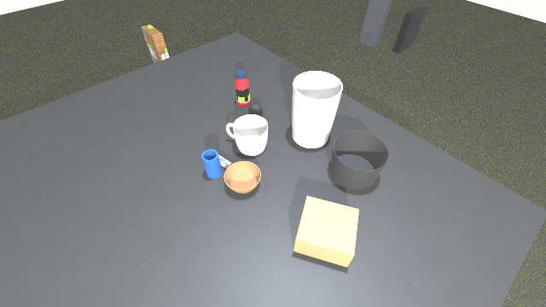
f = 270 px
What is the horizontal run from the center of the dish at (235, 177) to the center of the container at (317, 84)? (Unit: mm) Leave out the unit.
247
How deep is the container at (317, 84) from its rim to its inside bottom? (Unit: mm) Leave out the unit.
171
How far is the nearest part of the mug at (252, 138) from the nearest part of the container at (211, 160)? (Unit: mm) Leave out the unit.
67
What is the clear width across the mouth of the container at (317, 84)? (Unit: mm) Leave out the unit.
113
